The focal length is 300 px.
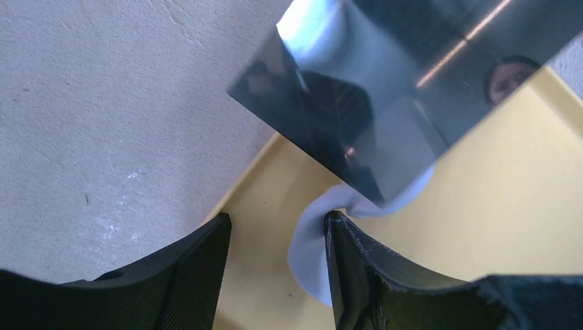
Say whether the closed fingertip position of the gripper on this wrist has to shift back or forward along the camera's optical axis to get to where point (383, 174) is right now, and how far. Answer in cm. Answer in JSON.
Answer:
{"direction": "back", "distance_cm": 2.8}

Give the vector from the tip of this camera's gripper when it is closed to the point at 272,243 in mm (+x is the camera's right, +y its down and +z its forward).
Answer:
(-5, 16, 9)

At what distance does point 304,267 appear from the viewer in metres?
0.16

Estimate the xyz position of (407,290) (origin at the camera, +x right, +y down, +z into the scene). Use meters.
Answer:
(0.021, 0.023, 0.056)

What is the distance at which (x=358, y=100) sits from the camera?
0.11m

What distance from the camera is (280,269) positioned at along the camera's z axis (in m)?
0.16

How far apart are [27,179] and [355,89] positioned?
0.16 metres

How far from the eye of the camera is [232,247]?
0.15 meters

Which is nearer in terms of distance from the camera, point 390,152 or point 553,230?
point 390,152

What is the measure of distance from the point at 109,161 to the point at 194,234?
6.8cm

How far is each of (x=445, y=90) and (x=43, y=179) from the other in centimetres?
18.3

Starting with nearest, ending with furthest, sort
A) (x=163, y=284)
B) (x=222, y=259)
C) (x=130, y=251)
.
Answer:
(x=163, y=284) → (x=222, y=259) → (x=130, y=251)

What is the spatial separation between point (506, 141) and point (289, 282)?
148mm

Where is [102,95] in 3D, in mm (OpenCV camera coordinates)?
(-94, -34, 141)

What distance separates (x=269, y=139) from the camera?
0.502 ft

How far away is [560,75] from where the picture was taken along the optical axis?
0.568 ft

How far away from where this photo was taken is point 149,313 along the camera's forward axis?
0.215 ft

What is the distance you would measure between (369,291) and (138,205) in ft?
0.40

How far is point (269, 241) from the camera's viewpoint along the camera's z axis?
157 mm

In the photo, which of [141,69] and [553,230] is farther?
[553,230]

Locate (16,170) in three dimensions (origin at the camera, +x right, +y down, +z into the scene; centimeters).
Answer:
(-13.3, 0.2, 13.9)

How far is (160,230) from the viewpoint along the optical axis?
151 millimetres

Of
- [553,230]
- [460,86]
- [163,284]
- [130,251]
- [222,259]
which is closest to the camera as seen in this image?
[163,284]

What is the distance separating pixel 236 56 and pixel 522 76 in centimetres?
12.1

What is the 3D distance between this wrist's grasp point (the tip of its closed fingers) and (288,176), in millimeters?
21

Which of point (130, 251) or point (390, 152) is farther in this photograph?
point (130, 251)

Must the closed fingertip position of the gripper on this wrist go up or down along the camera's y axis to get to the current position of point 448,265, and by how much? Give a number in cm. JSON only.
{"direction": "down", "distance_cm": 3.3}
